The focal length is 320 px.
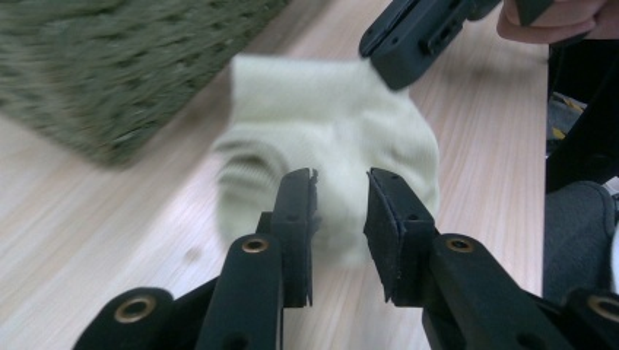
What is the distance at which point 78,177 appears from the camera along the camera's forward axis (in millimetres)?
136

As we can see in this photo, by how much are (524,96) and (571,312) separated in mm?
230

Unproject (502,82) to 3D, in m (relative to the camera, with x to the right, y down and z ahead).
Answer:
(0.146, -0.070, 0.238)

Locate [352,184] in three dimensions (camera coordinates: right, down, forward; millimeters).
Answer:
(15, 3, 112)

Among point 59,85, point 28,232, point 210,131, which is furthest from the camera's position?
point 210,131

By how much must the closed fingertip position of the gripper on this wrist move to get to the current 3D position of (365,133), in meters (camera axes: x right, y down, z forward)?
(0.011, -0.023, 0.007)

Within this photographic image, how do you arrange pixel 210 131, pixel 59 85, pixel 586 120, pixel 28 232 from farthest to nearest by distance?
1. pixel 586 120
2. pixel 210 131
3. pixel 28 232
4. pixel 59 85

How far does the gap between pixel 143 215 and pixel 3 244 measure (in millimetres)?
48

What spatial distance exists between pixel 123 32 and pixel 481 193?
0.186 m

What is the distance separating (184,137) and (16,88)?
0.063 meters

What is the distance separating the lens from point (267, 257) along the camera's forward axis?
2.46 inches

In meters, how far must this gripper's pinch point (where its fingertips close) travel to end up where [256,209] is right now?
0.029

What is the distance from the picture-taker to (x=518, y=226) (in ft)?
0.560

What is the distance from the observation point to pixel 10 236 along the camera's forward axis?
0.120 meters

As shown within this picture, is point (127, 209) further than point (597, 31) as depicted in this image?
No

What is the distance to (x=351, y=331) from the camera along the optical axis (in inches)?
4.98

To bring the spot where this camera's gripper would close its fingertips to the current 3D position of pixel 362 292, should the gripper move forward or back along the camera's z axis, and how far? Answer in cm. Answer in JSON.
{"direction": "forward", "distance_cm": 2.2}

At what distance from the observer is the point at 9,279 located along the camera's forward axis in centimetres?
11.3

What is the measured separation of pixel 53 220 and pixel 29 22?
7.8 centimetres

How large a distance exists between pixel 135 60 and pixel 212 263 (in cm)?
8.6

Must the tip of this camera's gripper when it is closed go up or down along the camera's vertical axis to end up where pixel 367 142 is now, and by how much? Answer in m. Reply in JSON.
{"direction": "up", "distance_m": 0.020}

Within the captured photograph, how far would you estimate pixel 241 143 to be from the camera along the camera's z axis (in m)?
0.114

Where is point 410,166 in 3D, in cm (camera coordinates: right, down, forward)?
(4.2, -0.3, 13.1)

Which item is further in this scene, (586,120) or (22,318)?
(586,120)

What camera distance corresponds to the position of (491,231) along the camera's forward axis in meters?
0.166

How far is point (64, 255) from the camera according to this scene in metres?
0.120
